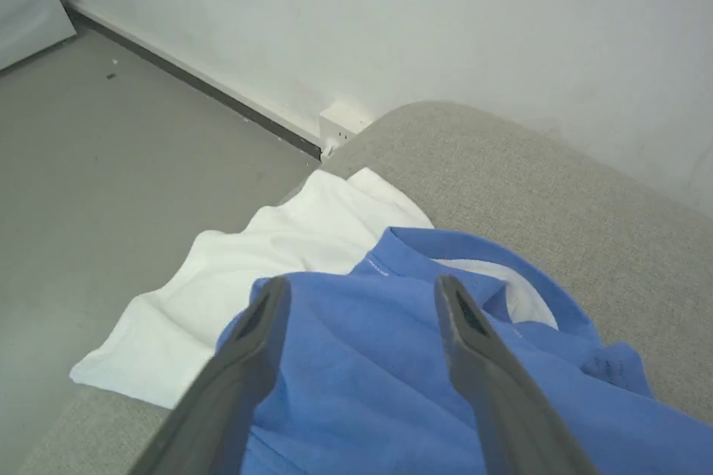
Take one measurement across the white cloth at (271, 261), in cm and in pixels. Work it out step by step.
Physical size ≈ 23.5 cm
Edges: (92, 385), (386, 182)
Size in the image = √((386 - 92)² + (385 - 182)²) = 357 px
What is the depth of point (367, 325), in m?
0.181
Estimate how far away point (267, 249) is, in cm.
25.9
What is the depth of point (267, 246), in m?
0.261
